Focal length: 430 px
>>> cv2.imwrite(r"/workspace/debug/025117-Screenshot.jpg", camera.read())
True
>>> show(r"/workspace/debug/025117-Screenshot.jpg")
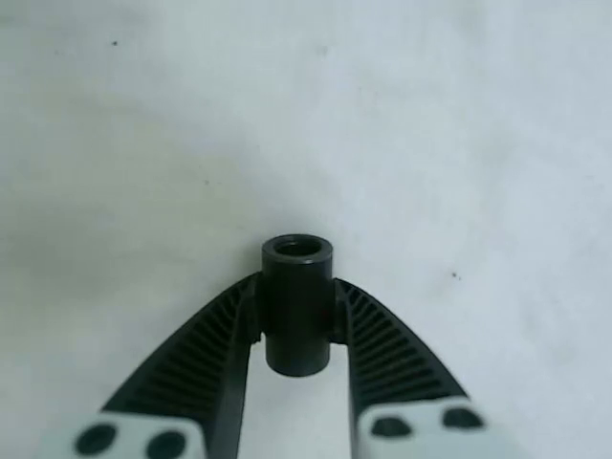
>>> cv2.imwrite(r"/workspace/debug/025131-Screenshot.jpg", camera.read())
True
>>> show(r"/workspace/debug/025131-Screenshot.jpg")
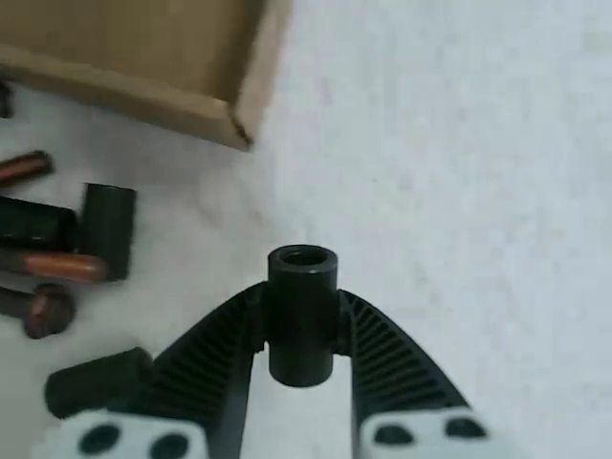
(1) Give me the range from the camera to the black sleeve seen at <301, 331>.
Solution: 114 millimeters
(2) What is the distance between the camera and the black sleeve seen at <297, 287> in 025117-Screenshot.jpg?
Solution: 115 millimeters
